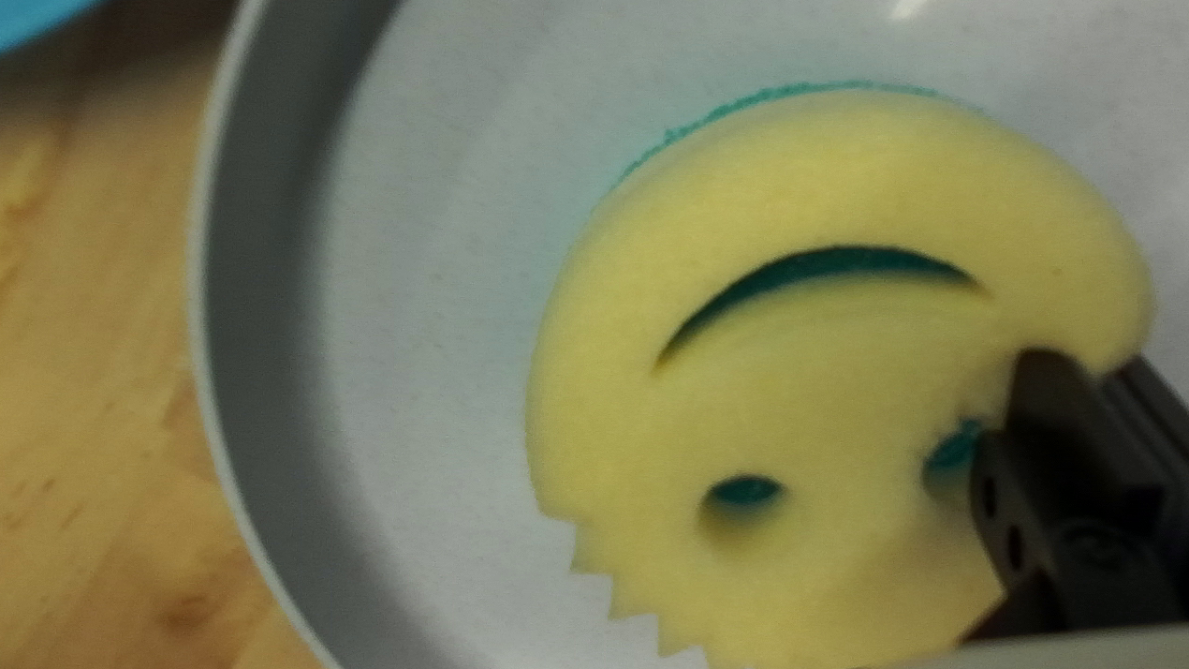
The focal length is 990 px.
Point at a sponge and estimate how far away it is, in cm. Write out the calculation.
Position in the image: (813, 372)
Endpoints: (660, 648), (962, 107)
Size in pixels = √((962 - 660)² + (648 - 107)²) = 620 px
Real size ≈ 10.0 cm
Depth = focal length × real size / size in pixels = 990 × 10.0 / 620 = 16.0 cm
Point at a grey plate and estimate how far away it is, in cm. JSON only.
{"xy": [440, 409], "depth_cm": 19.3}
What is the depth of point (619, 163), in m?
0.171
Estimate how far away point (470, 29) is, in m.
0.158
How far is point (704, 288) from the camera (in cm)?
14.0
